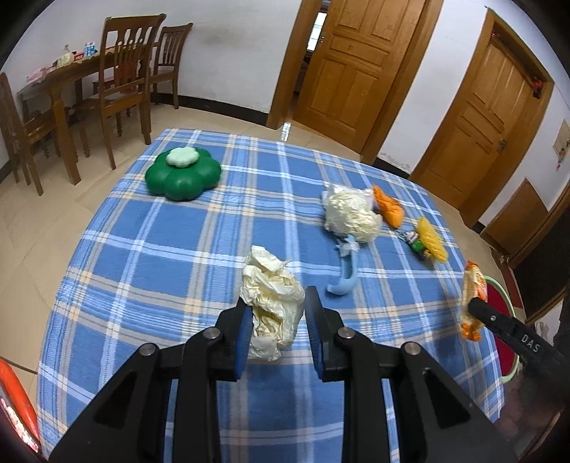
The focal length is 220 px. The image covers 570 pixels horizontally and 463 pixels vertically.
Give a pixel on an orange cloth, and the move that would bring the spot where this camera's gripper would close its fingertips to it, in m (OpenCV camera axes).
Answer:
[388, 206], offset (0.145, -0.074, 0.141)

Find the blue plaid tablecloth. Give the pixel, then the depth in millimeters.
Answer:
[160, 256], 178 millimeters

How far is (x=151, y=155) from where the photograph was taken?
0.271 metres

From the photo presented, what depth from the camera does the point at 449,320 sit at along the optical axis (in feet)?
0.662

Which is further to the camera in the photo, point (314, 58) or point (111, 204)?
point (314, 58)

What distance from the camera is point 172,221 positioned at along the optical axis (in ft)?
0.675

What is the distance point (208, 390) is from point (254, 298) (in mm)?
54

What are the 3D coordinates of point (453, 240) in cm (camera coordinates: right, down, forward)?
(32.8, 0.9, 32.6)

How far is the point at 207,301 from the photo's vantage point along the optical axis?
0.165 metres

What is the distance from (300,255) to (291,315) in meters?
0.114

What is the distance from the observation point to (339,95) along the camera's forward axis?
1.649 m

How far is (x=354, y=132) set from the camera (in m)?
1.775

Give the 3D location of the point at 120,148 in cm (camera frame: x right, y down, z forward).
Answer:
(-116.2, -62.2, 115.9)

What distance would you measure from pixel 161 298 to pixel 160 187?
0.413 feet

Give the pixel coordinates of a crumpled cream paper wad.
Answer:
(273, 303)

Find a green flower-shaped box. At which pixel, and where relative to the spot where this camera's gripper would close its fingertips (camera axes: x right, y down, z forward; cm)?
(184, 174), offset (-10.8, -10.2, 8.8)

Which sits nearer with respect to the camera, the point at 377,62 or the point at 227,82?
the point at 377,62

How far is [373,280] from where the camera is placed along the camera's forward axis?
0.218 meters

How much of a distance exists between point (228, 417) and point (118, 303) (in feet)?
0.409

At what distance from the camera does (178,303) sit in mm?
156

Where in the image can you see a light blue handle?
[348, 275]

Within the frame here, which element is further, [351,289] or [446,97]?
[446,97]
